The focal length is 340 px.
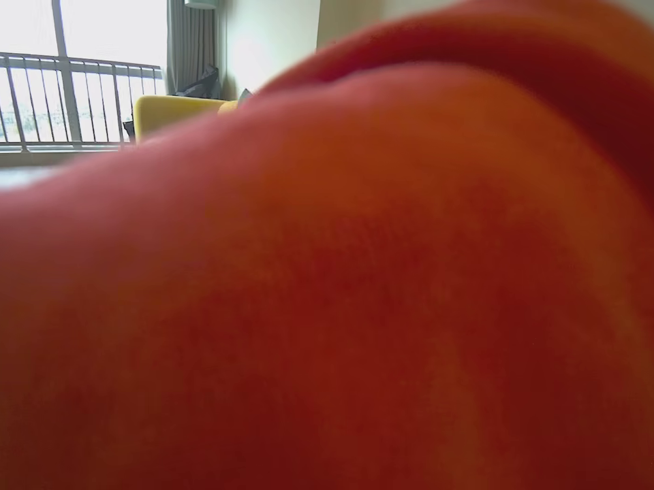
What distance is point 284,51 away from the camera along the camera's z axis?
86.04 inches

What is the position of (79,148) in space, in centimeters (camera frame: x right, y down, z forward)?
(-219.2, -86.4, 274.1)

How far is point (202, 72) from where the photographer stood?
3011 mm

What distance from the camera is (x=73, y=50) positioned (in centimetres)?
263.4

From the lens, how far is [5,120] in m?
2.452

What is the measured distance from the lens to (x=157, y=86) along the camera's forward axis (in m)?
3.035

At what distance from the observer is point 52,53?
100.55 inches

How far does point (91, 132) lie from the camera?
2871mm

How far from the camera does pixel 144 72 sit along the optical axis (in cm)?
294.3

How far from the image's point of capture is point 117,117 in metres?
2.948

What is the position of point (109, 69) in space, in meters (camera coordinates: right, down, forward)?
(-1.959, -1.589, 2.804)

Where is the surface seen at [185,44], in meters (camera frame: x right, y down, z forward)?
(-1.277, -1.824, 2.901)
